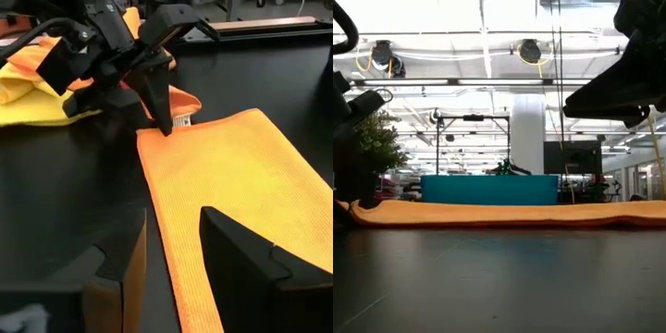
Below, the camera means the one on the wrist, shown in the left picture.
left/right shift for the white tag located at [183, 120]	Right by 4 cm
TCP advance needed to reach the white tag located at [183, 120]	26 cm
